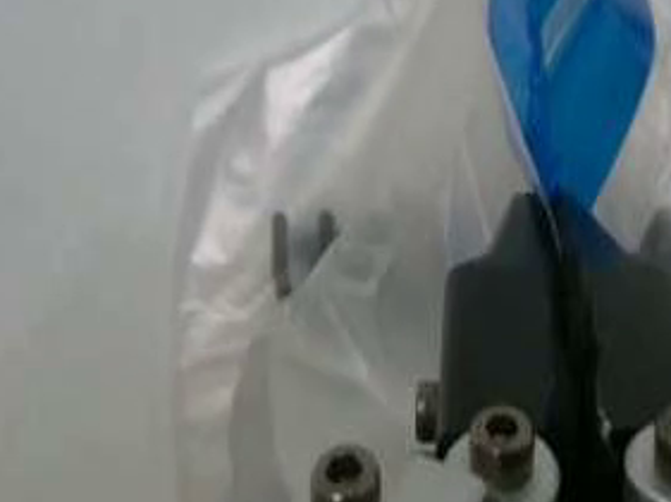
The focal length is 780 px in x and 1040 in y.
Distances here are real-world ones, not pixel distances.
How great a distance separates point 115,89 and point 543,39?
0.679 ft

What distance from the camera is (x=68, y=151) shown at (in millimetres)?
301

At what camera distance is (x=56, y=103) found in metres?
0.298

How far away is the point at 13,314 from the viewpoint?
30.4 cm

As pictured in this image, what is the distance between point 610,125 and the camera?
5.21 inches

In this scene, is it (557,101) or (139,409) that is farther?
(139,409)

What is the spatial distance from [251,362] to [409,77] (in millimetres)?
105

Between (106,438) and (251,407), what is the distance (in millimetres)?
56

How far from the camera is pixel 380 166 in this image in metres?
0.313

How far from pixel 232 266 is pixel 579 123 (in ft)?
0.638

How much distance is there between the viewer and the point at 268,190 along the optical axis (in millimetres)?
307

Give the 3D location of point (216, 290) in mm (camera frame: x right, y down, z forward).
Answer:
(-43, 11, 307)

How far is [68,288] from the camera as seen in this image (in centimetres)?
30.7

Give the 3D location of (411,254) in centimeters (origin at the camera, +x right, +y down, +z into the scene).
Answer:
(3.2, 0.1, 30.7)

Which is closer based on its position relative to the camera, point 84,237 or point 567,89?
point 567,89

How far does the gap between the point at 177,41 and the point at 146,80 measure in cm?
1.6

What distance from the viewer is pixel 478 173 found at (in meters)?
0.320

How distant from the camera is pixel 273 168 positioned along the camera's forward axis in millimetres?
308

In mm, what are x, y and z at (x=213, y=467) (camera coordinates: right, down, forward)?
(-45, 62, 314)

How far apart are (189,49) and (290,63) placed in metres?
0.037

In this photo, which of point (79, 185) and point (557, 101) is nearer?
point (557, 101)
